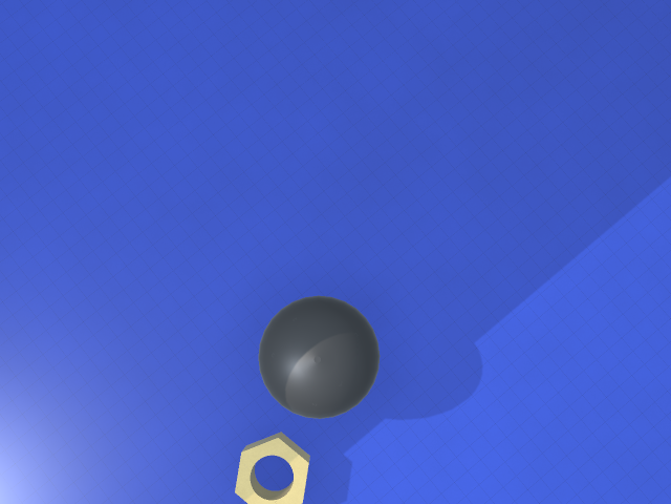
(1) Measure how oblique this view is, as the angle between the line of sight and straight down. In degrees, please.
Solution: 6
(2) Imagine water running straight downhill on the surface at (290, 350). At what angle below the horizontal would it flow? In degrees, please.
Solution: 25
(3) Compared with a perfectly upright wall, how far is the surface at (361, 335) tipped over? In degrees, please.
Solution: 39
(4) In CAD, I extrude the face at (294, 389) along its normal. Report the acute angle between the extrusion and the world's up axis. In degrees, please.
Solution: 36
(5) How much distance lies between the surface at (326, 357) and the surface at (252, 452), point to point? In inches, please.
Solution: 3
